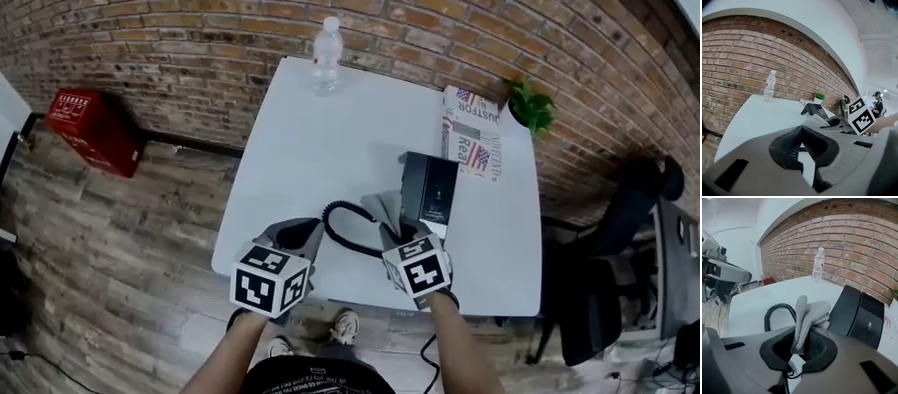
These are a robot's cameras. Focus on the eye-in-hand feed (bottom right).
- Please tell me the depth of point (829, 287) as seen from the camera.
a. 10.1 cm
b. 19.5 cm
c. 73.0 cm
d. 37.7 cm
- d
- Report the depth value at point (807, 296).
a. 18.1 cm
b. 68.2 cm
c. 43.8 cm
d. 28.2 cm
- d
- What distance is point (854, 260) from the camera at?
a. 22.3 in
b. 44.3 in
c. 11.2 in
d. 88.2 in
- c
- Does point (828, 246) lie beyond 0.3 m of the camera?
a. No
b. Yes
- b
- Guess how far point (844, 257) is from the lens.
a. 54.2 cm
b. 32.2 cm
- b
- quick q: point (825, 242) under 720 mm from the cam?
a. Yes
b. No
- a
